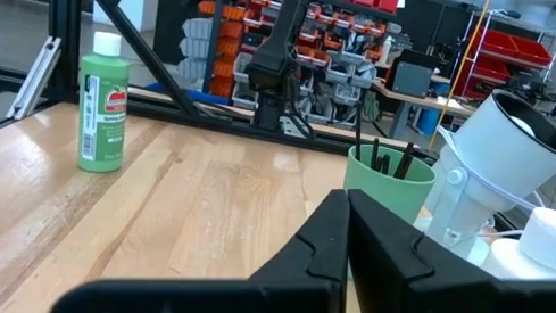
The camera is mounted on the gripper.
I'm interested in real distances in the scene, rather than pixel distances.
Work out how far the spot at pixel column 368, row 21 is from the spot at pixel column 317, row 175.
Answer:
Roughly 69.2 inches.
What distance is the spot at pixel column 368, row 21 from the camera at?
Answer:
Roughly 81.8 inches.
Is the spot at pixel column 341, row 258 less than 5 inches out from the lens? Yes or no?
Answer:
Yes.
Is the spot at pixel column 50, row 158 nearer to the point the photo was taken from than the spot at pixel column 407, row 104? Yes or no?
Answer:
Yes.
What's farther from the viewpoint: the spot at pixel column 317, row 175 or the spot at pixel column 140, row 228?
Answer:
The spot at pixel column 317, row 175.
